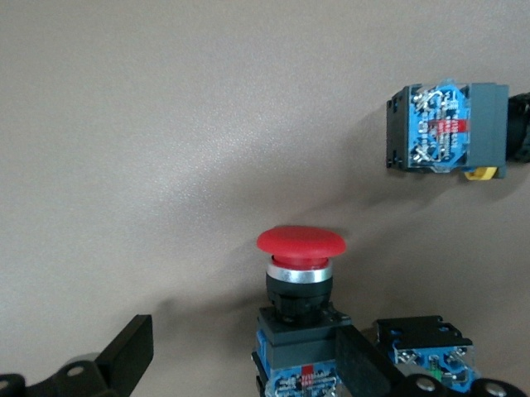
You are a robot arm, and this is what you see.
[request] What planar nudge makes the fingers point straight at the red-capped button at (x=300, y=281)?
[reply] I'd say 2.4 centimeters right and 3.2 centimeters up.
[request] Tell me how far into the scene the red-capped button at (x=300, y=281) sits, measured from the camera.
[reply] That's 13.3 centimeters.
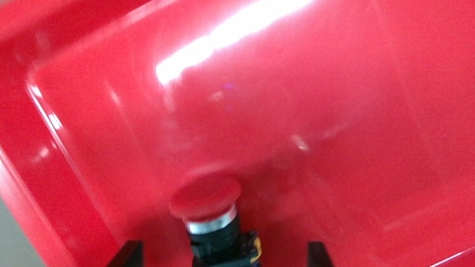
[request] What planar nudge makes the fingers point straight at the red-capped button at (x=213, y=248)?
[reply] I'd say 0.6 centimeters left and 0.1 centimeters up.
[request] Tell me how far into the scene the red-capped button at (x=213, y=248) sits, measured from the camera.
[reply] That's 16.8 centimeters.
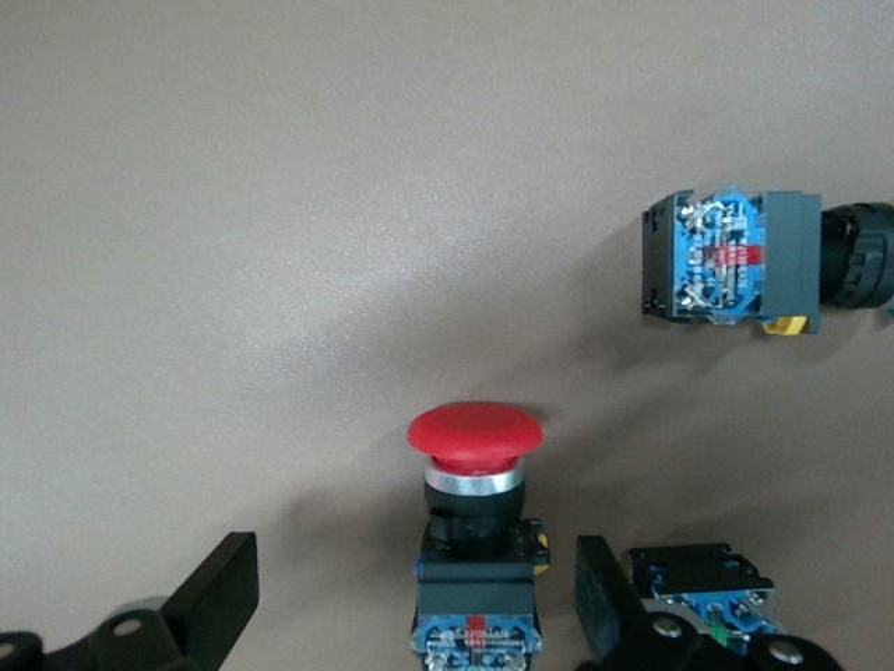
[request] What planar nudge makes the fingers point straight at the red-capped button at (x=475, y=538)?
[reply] I'd say 1.7 centimeters right and 0.9 centimeters up.
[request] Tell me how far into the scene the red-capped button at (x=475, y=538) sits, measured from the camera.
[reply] That's 15.0 centimeters.
